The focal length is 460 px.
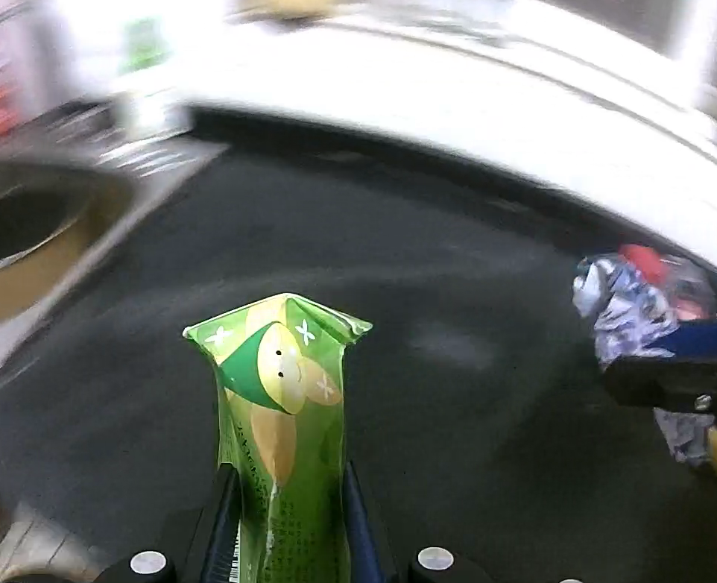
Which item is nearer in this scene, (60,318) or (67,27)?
(60,318)

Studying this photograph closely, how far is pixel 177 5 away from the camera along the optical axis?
48.3cm

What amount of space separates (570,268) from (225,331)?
0.45 m

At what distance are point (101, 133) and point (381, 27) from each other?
0.39 meters

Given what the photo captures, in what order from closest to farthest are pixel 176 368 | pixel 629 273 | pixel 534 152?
pixel 176 368 < pixel 629 273 < pixel 534 152

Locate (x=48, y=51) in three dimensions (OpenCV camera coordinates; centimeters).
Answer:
(-46.5, -41.3, 53.8)

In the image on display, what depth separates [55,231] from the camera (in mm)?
467

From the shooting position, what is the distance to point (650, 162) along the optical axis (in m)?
0.45

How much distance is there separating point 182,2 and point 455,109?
0.37 meters

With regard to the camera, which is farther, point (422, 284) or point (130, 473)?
point (422, 284)

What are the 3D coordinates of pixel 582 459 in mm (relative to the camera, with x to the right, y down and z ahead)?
(176, 119, 304)

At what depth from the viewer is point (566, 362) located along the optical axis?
0.37m

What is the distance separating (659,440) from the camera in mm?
327

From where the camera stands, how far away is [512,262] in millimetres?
465

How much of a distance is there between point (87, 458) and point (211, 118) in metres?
0.49

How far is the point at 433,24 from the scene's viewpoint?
0.47 m

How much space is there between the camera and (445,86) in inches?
19.25

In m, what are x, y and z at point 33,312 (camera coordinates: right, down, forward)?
(-0.274, 0.008, 0.319)

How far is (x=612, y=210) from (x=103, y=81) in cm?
71.5

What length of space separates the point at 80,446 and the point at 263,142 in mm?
454

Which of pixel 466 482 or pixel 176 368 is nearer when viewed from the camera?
pixel 466 482

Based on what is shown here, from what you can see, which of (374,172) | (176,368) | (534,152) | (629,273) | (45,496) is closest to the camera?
(45,496)

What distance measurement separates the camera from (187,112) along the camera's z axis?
1.904 feet
